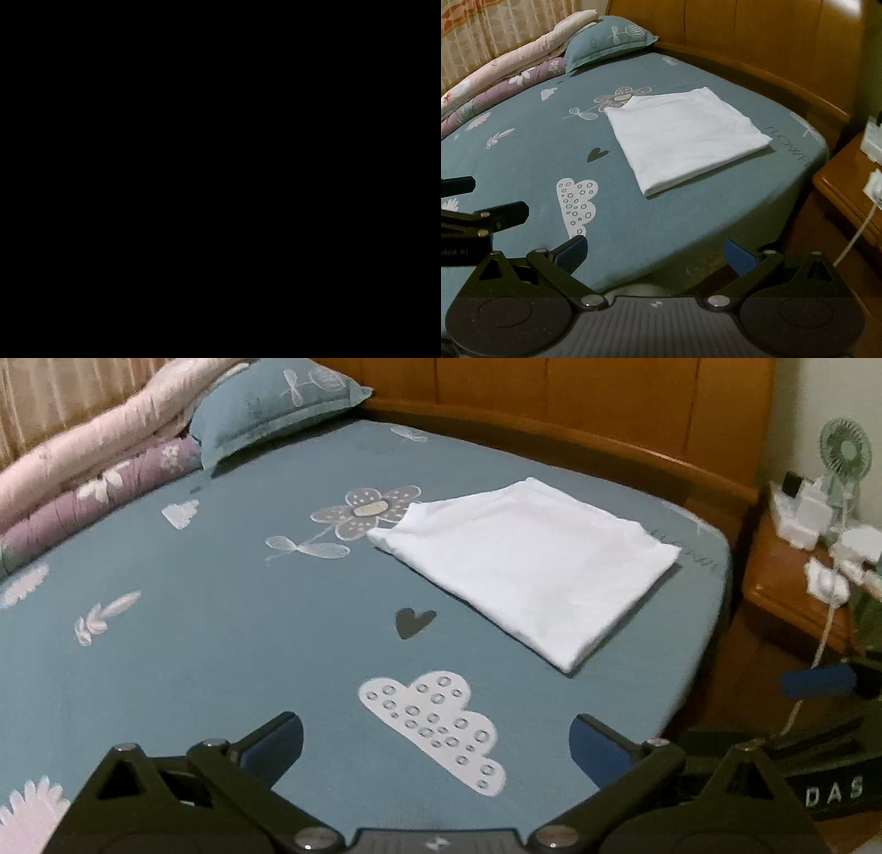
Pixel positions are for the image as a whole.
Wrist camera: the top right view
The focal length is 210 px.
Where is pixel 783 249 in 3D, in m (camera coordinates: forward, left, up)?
(0.446, -0.298, -0.165)

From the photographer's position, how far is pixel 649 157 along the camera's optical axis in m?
0.335

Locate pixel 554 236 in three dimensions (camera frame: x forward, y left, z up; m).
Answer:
(0.270, 0.151, -0.080)

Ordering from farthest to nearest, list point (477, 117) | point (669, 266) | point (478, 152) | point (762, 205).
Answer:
point (477, 117) > point (478, 152) > point (762, 205) > point (669, 266)

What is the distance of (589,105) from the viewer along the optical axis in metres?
0.558

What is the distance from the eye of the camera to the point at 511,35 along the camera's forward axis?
1.563 meters

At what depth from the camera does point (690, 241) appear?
0.848 feet

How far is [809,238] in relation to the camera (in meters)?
0.357

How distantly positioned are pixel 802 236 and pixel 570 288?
18.14 inches

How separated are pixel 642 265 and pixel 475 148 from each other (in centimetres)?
67.3

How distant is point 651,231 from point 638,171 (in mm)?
93

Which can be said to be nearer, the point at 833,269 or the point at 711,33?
the point at 833,269

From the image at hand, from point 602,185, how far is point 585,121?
0.237 meters

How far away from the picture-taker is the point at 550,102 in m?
0.633

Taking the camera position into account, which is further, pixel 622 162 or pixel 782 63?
pixel 782 63

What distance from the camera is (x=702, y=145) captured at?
0.341m

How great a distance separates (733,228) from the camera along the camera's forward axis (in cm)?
28.3
